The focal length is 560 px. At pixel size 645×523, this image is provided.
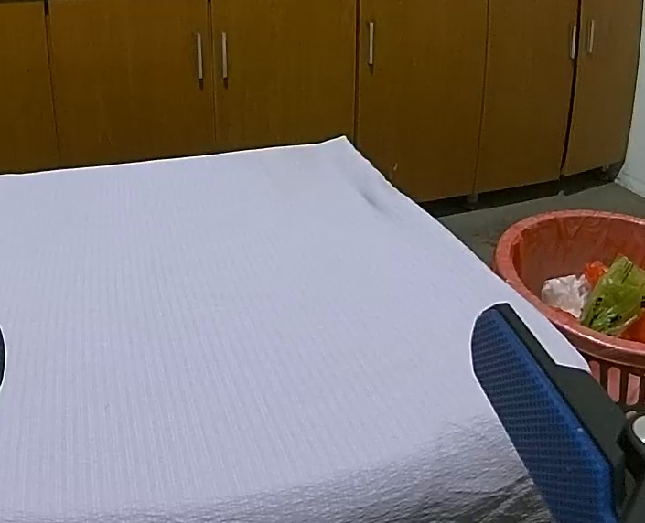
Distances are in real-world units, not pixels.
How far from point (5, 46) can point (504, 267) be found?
1.129m

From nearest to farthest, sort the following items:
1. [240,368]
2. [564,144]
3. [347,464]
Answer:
1. [347,464]
2. [240,368]
3. [564,144]

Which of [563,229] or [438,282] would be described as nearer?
[438,282]

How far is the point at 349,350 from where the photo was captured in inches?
15.79

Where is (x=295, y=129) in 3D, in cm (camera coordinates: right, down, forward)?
(-6.7, -33.2, 139.6)

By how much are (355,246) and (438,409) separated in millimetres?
217

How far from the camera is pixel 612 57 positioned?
1.669m

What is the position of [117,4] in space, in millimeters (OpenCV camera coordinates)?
(-450, -564, 1096)

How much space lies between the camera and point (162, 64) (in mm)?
1199

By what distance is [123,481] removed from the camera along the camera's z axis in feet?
0.938

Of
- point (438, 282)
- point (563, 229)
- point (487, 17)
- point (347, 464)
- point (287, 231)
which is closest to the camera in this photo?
point (347, 464)

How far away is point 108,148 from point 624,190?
70.17 inches

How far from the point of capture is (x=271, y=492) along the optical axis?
0.294 m

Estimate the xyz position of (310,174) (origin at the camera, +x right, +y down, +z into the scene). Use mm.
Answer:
(-14, -106, 685)

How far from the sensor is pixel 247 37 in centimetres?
124.0

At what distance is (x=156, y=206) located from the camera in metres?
0.599

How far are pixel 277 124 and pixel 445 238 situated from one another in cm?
92.8

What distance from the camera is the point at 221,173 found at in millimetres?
688

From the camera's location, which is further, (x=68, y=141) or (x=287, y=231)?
(x=68, y=141)

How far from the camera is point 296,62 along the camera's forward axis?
1313mm

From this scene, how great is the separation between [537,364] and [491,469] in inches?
10.70

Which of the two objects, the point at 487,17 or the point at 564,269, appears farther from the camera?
the point at 487,17

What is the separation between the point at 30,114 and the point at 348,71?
0.790 m
